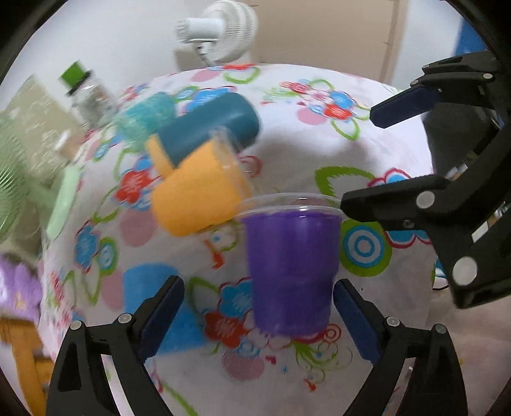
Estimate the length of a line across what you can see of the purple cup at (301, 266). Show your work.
Real size ≈ 5.3 cm
Opposite edges: (247, 266), (339, 266)
Size in the image = 339 - 247 = 92 px
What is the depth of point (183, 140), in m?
0.159
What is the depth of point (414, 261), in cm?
14.0
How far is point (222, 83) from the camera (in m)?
0.263
